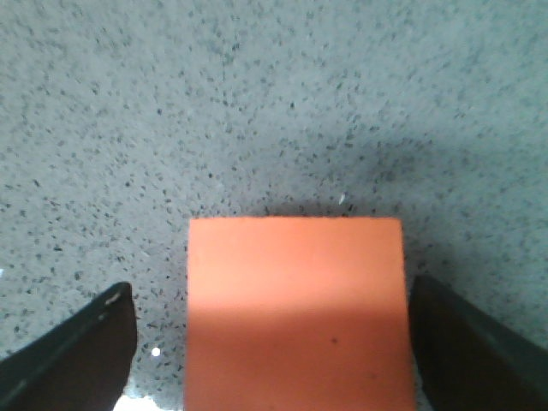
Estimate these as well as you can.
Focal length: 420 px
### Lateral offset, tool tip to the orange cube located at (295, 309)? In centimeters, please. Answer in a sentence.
The side-to-side move that centers the gripper on the orange cube located at (295, 309) is 0.4cm right.

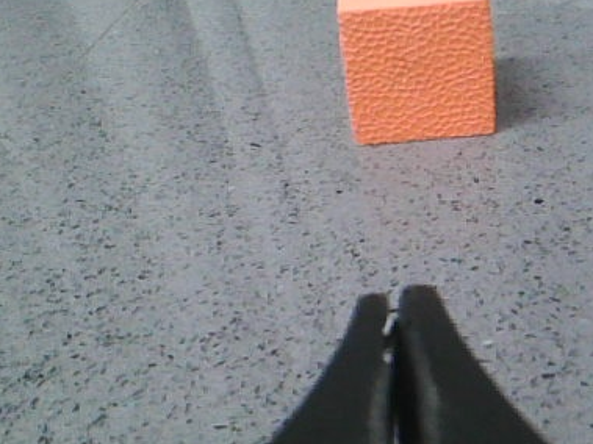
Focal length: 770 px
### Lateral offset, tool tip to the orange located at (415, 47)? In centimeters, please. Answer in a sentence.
The side-to-side move that centers the gripper on the orange located at (415, 47) is 0.4cm right.

